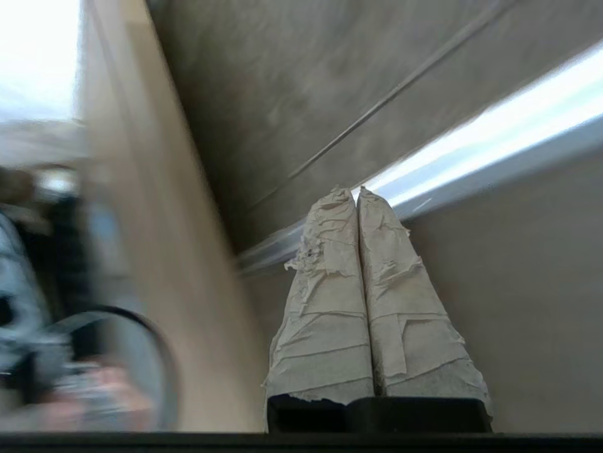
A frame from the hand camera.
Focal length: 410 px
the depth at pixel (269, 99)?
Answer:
52.1 cm
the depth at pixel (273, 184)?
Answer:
57.0 cm
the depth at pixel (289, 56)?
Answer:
46.4 cm
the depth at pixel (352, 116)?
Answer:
40.5 cm
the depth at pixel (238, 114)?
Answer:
59.8 cm
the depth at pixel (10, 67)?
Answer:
86.4 cm
